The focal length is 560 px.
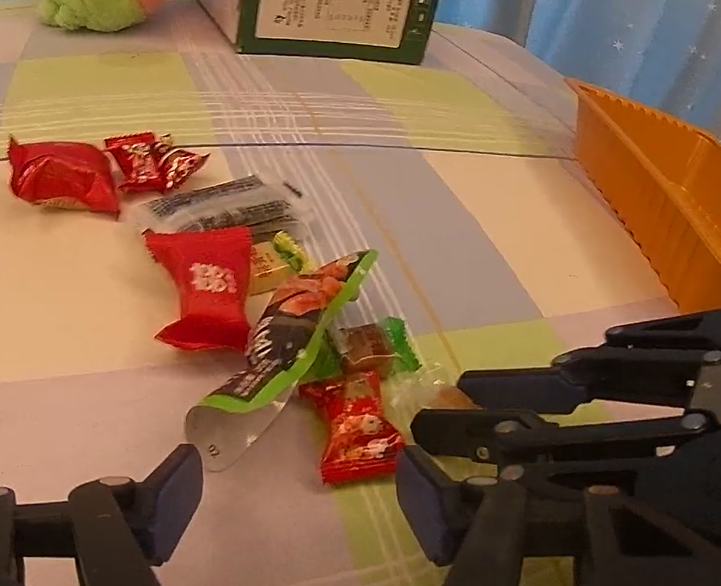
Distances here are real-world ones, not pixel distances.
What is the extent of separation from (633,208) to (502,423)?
0.292 m

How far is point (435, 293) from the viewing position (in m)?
0.292

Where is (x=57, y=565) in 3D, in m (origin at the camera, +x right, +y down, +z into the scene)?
(-0.095, 0.086, 0.143)

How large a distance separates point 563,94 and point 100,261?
600 mm

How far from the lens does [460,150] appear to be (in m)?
0.430

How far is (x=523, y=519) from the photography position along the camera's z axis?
3.39 inches

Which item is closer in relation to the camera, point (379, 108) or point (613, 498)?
point (613, 498)

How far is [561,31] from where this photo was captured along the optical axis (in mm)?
901

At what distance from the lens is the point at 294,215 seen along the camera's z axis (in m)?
0.286

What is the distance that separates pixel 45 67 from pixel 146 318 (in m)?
0.308

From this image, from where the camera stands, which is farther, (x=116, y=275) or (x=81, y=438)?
(x=116, y=275)

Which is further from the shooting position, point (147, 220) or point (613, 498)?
point (147, 220)

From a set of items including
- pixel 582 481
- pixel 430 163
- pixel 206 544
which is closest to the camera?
pixel 582 481

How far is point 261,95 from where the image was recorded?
1.360 ft

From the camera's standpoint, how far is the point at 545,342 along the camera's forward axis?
11.23 inches

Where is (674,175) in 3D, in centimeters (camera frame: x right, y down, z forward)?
(33.9, -12.8, 52.4)

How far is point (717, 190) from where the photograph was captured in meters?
0.491

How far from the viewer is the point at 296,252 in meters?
0.272

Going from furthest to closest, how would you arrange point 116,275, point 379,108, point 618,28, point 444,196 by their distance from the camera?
point 618,28 > point 379,108 > point 444,196 > point 116,275

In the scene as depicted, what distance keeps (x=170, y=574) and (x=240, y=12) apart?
46.0 centimetres

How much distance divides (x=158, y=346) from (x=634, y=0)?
0.981 m

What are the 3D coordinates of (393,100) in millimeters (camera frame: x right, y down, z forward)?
(31, -167, 467)

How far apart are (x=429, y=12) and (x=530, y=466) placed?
0.507 meters
